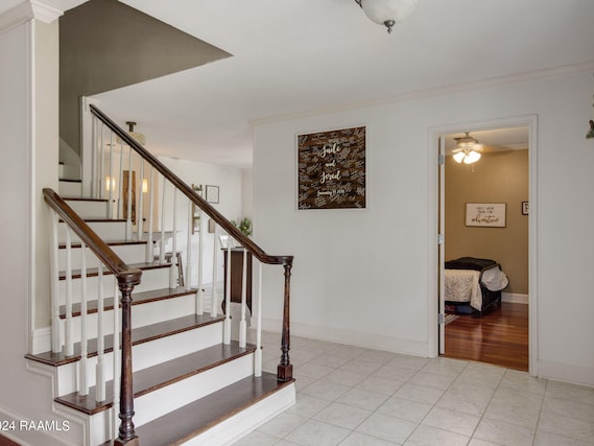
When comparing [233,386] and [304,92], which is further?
[304,92]

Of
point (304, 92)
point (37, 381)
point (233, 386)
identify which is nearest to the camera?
point (37, 381)

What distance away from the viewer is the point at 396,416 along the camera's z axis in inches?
109

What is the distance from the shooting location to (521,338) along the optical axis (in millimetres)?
4545

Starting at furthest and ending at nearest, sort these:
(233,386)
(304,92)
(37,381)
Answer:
1. (304,92)
2. (233,386)
3. (37,381)

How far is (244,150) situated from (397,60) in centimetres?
422

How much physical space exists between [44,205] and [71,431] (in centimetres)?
120

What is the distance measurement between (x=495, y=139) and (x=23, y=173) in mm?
5555

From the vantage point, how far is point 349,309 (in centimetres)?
440

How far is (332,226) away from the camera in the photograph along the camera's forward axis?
451 centimetres

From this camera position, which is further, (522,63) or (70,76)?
(70,76)

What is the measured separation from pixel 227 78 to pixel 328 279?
2.20m

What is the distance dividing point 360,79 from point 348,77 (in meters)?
0.12

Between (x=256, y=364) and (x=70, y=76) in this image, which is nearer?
(x=256, y=364)

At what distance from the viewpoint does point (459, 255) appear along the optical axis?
7172mm

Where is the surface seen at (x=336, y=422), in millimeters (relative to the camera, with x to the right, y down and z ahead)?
(247, 1237, 2689)

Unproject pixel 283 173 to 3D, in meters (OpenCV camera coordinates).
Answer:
(-0.15, -0.55, 4.85)

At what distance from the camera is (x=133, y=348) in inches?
101

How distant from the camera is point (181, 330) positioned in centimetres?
284

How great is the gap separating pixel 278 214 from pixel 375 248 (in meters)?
1.24

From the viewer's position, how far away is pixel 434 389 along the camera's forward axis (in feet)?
10.5

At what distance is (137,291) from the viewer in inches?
130

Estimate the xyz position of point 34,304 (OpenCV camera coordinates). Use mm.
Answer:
(-1429, 444, 2419)
